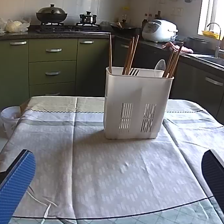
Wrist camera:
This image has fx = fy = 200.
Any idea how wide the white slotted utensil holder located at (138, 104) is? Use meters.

Just about 0.139m.

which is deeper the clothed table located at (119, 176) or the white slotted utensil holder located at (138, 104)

The white slotted utensil holder is farther.

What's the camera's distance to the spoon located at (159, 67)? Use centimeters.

It's about 47.6cm away.

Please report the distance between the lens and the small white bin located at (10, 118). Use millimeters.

The depth is 1416mm.

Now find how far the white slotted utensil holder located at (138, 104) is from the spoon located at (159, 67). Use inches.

4.4in

